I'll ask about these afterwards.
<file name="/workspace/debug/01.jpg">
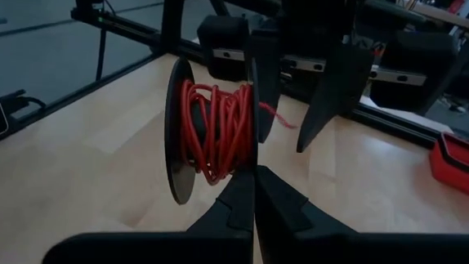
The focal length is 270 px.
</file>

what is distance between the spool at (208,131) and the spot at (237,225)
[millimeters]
Approximately 58 mm

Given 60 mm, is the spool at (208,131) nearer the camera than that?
No

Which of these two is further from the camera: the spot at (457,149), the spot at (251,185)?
The spot at (457,149)

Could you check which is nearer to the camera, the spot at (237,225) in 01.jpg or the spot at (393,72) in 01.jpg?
The spot at (237,225) in 01.jpg

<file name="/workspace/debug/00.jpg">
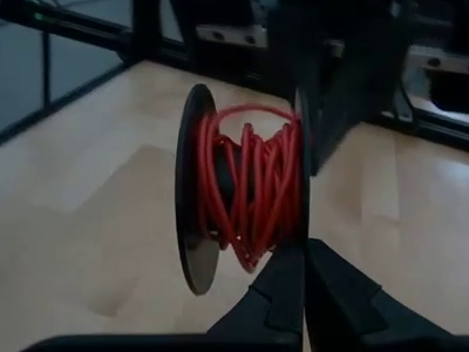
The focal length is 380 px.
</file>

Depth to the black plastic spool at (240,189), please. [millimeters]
Approximately 112 mm

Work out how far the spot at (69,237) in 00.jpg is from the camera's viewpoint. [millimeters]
Approximately 317 mm

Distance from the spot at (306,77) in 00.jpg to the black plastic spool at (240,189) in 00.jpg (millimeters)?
Approximately 95 mm

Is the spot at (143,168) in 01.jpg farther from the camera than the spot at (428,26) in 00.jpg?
Yes

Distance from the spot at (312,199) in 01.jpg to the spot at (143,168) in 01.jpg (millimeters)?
Approximately 227 mm

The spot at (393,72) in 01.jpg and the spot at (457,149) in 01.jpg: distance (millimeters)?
Approximately 457 mm

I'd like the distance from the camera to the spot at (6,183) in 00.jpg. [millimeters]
Approximately 358 mm

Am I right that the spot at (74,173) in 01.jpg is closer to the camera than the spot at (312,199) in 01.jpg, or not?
Yes

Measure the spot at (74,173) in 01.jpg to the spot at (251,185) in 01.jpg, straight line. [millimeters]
Approximately 284 mm

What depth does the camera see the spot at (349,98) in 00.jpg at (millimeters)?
Approximately 172 mm

